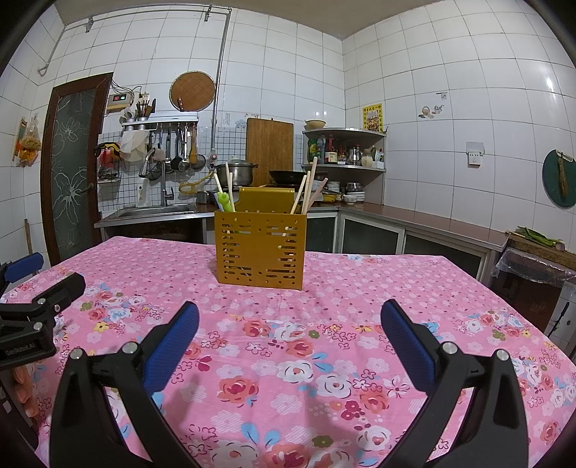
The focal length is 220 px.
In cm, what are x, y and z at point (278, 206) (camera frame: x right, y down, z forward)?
(-1.9, -5.6, 41.8)

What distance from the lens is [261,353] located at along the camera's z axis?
220mm

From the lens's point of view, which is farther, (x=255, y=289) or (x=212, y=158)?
(x=212, y=158)

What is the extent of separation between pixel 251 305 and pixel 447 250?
99.2cm

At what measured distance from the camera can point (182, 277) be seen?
378 mm

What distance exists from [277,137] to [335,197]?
27.72 inches

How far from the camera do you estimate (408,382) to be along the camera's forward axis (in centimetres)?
16.5

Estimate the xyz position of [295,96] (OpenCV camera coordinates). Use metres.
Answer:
(0.059, -1.285, 1.751)

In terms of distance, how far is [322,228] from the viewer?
1499mm

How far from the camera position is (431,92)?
1.183 meters

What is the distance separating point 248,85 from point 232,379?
1.975 meters

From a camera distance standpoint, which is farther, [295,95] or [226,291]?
[295,95]

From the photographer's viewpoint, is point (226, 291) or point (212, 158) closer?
point (226, 291)

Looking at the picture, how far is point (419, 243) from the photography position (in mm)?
1010

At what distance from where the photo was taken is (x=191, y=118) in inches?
52.67

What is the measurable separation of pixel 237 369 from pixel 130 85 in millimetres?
1933

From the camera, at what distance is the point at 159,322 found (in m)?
0.247

